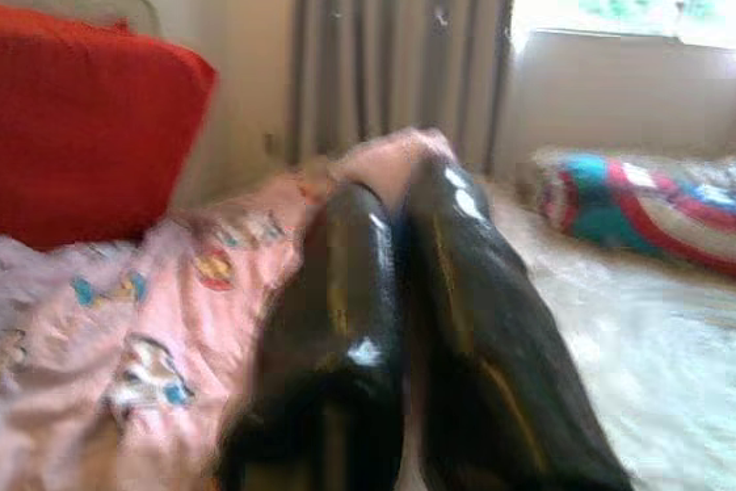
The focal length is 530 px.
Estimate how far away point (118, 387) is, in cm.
58.1
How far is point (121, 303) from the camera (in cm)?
75.7
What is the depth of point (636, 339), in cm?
91.6
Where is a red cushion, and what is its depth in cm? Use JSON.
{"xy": [75, 117], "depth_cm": 81.2}
